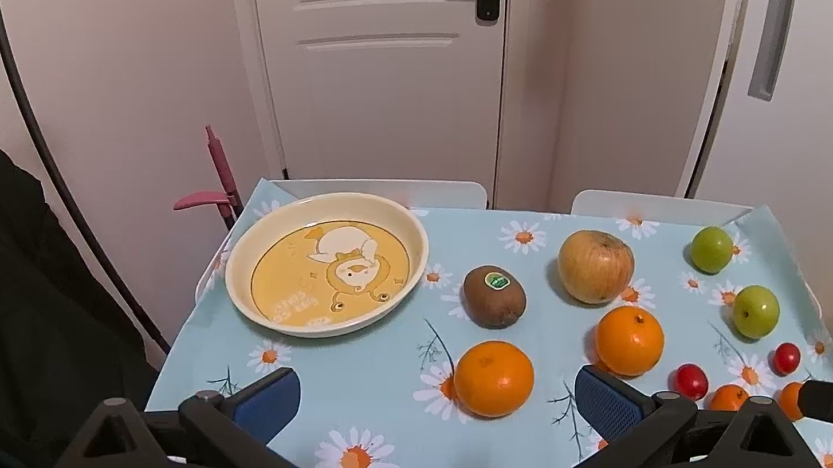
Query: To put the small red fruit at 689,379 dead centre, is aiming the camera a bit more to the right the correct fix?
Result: yes
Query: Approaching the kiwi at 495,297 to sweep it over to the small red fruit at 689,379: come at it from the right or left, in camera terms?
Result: left
